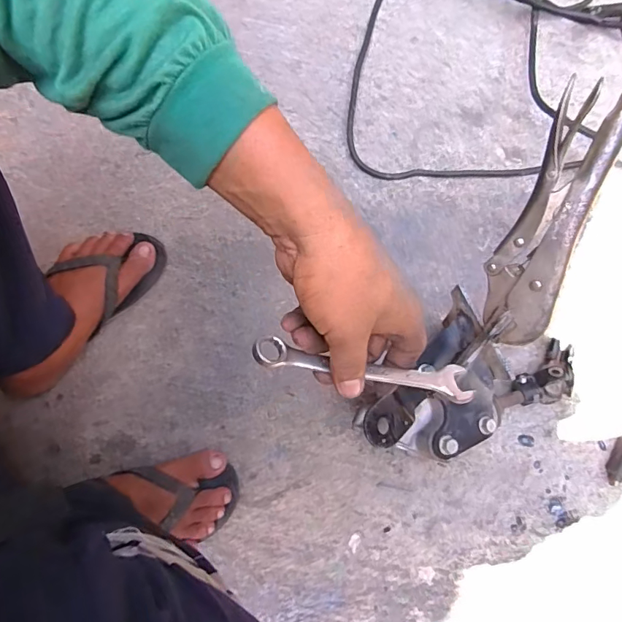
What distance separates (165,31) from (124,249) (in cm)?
41.1

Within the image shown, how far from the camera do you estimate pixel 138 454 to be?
58.1cm

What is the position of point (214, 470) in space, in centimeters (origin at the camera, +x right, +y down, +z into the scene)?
(-11.3, 18.8, 55.0)

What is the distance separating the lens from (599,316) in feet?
1.92

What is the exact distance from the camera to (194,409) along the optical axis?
58.5 centimetres

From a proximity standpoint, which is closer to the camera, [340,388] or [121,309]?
[340,388]

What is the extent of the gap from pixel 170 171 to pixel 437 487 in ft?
1.76

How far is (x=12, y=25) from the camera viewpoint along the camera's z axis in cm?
22.0

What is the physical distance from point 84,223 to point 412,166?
0.46m

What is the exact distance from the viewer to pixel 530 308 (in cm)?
37.2

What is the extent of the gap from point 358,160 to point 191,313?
306 mm

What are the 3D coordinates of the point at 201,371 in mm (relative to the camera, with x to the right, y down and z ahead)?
(-138, 77, 590)

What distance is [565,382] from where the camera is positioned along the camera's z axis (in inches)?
21.40

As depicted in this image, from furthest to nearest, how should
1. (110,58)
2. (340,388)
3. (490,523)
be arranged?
(490,523) > (340,388) > (110,58)

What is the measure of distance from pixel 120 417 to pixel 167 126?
0.45m

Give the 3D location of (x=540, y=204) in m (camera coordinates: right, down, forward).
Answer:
(0.174, -0.081, 0.342)

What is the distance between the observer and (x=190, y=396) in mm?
587

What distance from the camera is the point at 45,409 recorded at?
1.962ft

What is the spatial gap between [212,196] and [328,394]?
30.5cm

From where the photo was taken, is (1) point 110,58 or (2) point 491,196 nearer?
(1) point 110,58

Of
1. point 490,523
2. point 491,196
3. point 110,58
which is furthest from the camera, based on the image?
point 491,196

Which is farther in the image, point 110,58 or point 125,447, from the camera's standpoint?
point 125,447

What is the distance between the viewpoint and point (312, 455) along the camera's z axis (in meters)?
0.57
